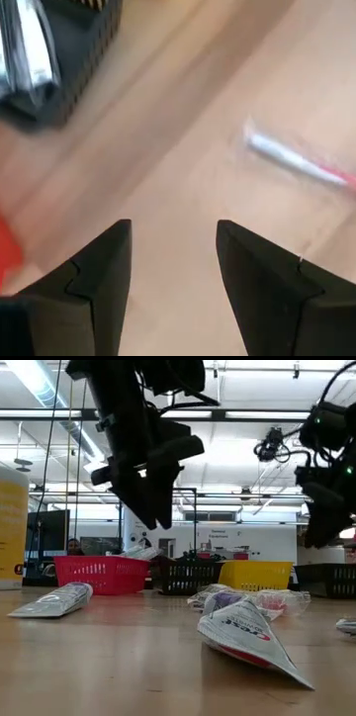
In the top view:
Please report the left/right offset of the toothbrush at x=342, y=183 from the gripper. 11 cm right or so.
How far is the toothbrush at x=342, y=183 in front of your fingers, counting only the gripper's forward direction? Looks like 9 cm.
